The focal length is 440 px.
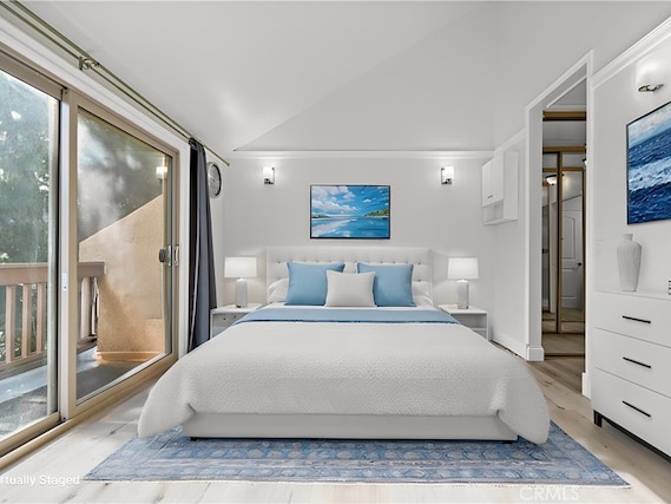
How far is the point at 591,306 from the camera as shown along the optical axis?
121 inches

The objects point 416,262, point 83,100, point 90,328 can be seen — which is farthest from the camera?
point 416,262

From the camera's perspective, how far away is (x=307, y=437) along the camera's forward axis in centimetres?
237

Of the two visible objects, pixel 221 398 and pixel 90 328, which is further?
pixel 90 328

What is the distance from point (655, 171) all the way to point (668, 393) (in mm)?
1230

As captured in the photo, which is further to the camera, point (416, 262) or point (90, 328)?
point (416, 262)

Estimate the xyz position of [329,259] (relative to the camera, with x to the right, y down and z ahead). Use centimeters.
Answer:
(-6, 8, 507)

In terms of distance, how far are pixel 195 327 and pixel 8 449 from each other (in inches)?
86.6

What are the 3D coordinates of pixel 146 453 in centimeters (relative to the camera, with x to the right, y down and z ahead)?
(-94, 101, 225)

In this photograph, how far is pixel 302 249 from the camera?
508cm

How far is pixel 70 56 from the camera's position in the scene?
2.56 meters

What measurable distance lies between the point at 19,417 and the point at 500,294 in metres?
4.33

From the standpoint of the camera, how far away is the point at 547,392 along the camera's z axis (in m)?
3.25

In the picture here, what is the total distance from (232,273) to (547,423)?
137 inches

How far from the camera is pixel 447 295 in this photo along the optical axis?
201 inches

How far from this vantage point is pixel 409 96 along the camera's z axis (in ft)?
16.6

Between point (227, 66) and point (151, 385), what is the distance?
8.47 feet

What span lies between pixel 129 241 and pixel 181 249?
0.55 meters

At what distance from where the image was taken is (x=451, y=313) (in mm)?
4551

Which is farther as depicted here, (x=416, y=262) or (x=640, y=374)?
(x=416, y=262)

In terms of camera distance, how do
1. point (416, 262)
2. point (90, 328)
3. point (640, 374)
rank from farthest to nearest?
point (416, 262) → point (90, 328) → point (640, 374)

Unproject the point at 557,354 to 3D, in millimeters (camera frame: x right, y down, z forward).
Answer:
(2237, 1035, 4409)

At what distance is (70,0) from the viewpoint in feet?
7.54
